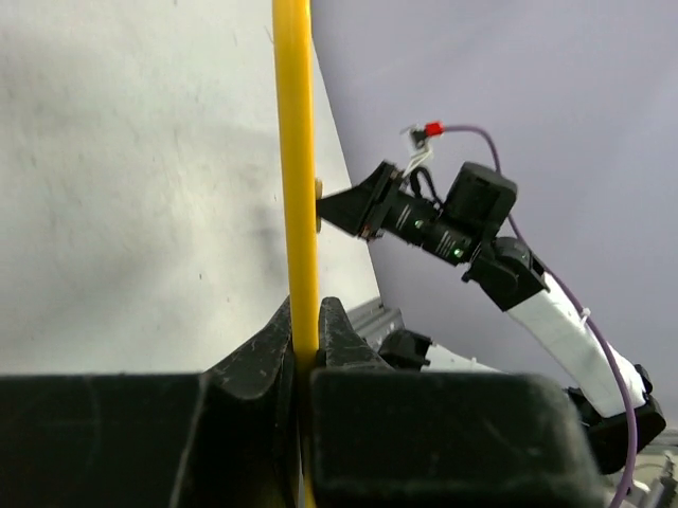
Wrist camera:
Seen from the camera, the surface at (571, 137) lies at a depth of 72.6 cm.
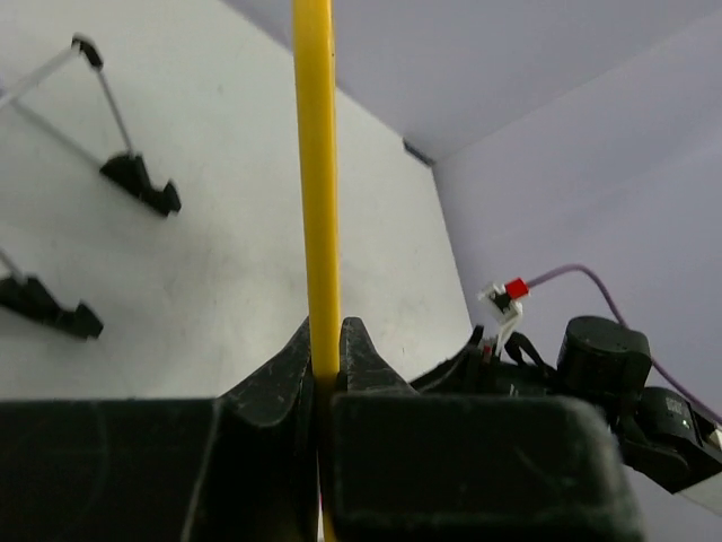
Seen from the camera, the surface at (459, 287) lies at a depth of 94.1 cm.
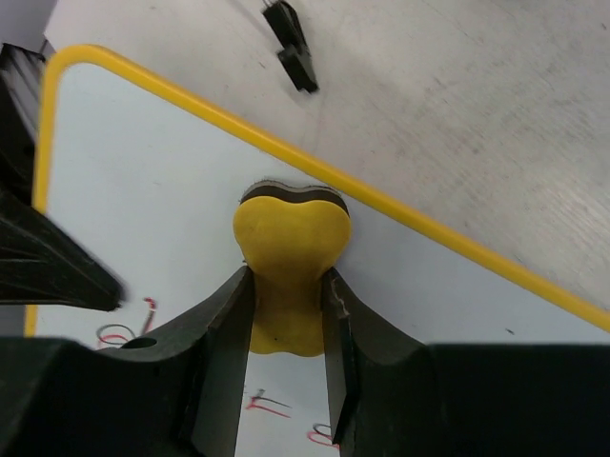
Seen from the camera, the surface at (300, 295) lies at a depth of 13.9 cm.
